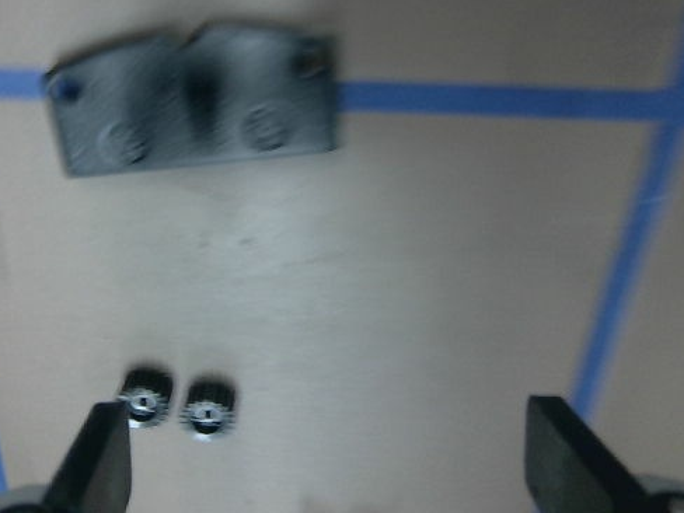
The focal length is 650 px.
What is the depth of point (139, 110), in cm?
20.2
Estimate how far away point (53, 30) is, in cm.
20.3
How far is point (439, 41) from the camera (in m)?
0.197
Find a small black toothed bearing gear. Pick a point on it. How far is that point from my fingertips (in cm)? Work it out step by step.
Where the fingertips would meet: at (323, 412), depth ≈ 16.0 cm
Small black toothed bearing gear: at (146, 393), depth ≈ 25.1 cm
Ahead = object depth - fingertip depth = 25.1 - 16.0 = 9.1 cm
Right of the fingertips ≈ -6.1 cm
Down from the fingertips ≈ 2.5 cm
Distance = √(ahead² + right² + down²) = √(9.1² + (-6.1)² + 2.5²) = 11.2 cm
